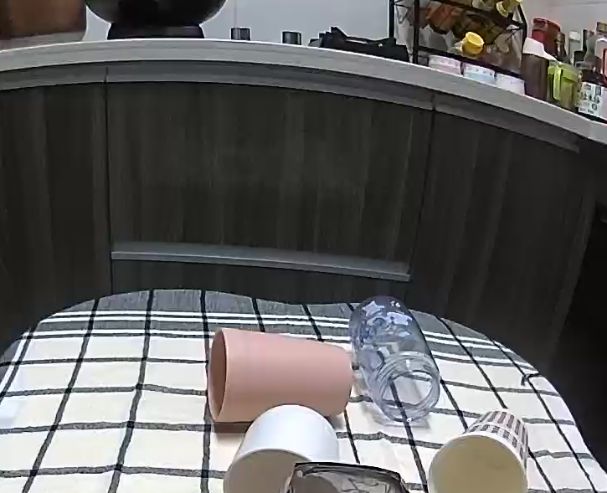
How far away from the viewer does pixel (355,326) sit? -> 49.0 centimetres.
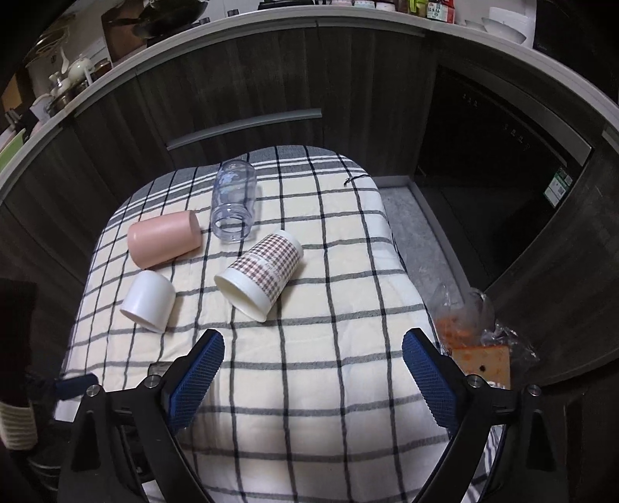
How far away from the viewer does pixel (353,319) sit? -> 26.6 centimetres.
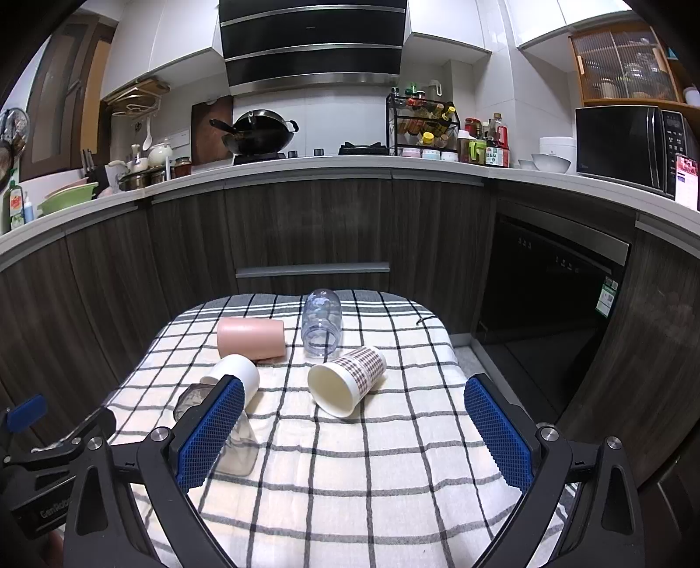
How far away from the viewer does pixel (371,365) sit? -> 33.8 centimetres.
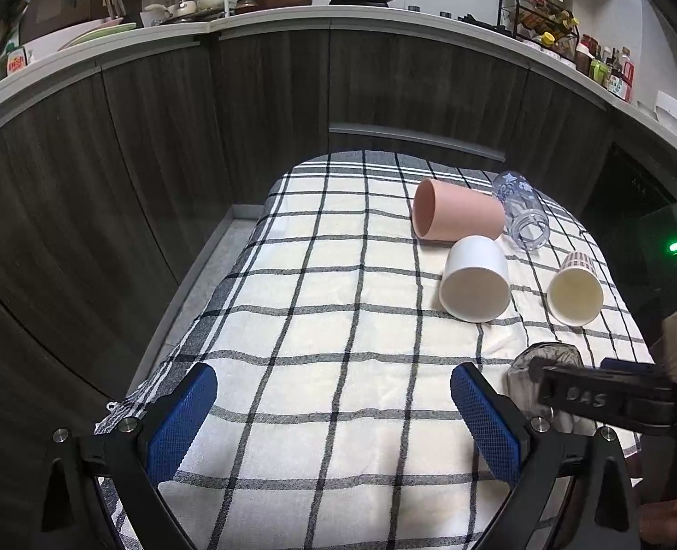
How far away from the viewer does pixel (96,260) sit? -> 42.0 centimetres.
